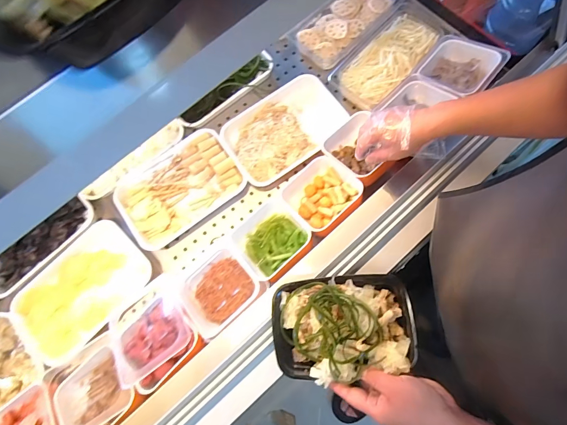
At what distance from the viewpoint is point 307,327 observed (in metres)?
0.506

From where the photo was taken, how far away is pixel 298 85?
880mm

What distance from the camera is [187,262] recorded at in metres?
0.818

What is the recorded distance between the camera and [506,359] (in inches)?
13.61

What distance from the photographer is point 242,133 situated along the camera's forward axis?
2.893ft

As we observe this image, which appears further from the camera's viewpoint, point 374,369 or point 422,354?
point 422,354

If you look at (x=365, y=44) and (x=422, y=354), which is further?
(x=365, y=44)

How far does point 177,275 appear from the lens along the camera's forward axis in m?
0.805

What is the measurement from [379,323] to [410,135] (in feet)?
0.994

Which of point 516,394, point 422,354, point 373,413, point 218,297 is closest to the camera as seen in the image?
point 516,394

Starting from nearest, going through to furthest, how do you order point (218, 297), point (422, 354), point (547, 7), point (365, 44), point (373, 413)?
point (373, 413), point (422, 354), point (218, 297), point (365, 44), point (547, 7)

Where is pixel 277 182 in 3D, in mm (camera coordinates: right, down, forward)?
(-12, -75, 843)

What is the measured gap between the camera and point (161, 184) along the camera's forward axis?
85.5 centimetres

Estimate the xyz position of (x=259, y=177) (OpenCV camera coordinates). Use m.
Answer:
(-0.058, -0.087, 0.834)

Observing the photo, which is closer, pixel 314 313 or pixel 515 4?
pixel 314 313

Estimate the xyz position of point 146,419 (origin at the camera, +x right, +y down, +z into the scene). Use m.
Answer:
(-0.323, 0.495, 0.811)

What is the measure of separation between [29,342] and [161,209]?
0.418 meters

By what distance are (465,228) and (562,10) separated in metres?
0.590

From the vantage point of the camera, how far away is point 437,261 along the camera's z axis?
47.3 cm

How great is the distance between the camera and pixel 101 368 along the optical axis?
739mm

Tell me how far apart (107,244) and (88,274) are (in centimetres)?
8.5

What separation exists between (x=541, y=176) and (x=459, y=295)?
19.7 cm

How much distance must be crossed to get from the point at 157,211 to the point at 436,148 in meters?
0.656
